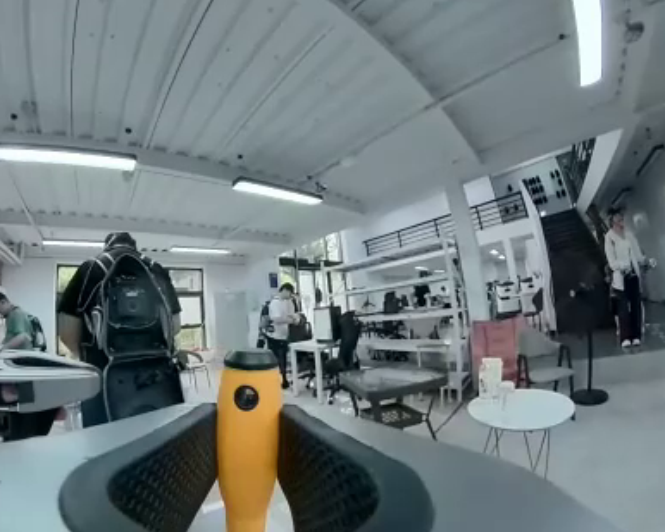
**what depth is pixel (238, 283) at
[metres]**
approx. 5.57 meters

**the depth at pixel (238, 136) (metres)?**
approx. 2.36 meters

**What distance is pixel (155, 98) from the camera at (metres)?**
approx. 1.60 meters

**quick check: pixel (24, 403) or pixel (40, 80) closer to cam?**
pixel (24, 403)

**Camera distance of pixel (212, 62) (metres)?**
approx. 1.49 meters

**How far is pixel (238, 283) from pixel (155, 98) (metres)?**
approx. 4.42 meters

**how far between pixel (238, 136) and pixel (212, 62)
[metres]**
approx. 0.90 meters

